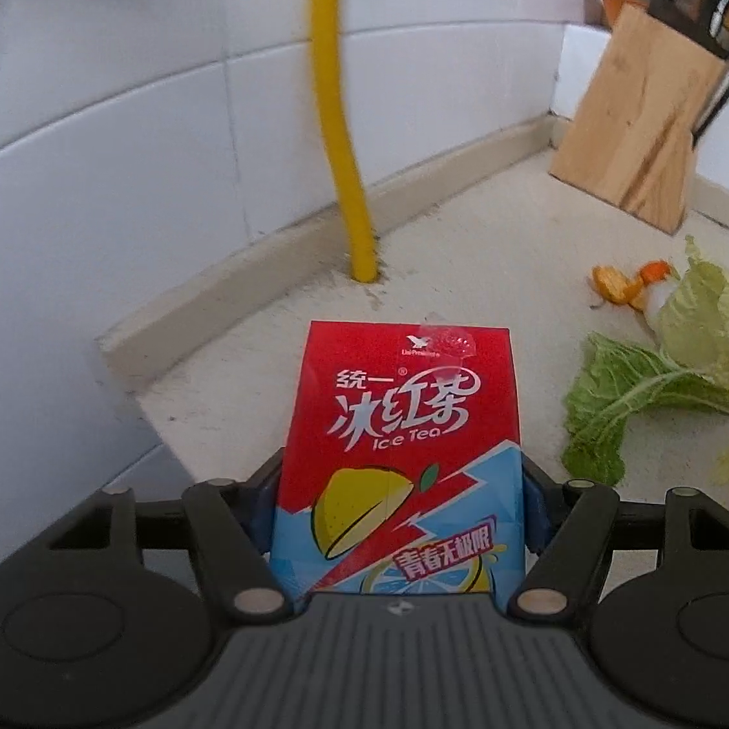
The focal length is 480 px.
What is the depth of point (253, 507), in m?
0.102
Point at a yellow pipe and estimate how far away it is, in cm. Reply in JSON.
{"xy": [325, 10], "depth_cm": 23.1}
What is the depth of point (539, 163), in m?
0.518
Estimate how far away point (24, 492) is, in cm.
23.8
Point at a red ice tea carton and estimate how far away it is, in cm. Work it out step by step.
Pixel: (401, 470)
Edges: (283, 458), (521, 468)
Size in pixels = sqrt((521 - 283)**2 + (468 - 458)**2) = 238 px
Real size ~ 6.1 cm
Distance from the camera = focal length * real size / size in pixels = 480 * 6.1 / 238 = 12.3 cm
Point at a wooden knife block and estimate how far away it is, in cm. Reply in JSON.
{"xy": [627, 147], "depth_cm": 40.8}
